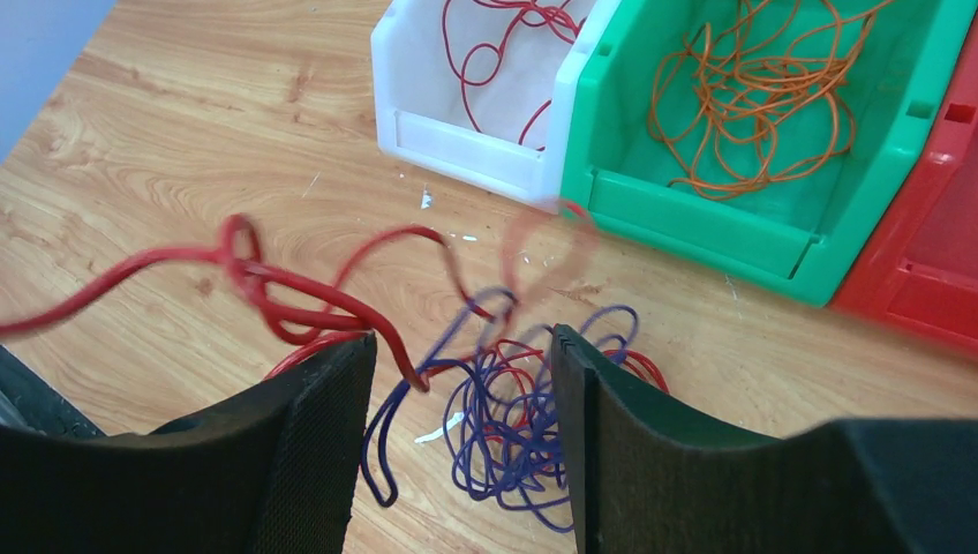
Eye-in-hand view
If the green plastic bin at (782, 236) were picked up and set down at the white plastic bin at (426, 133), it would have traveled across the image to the left.
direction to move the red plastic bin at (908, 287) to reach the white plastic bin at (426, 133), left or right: left
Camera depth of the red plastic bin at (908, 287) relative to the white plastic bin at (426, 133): closer.
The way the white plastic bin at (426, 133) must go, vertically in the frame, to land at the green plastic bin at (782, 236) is down.
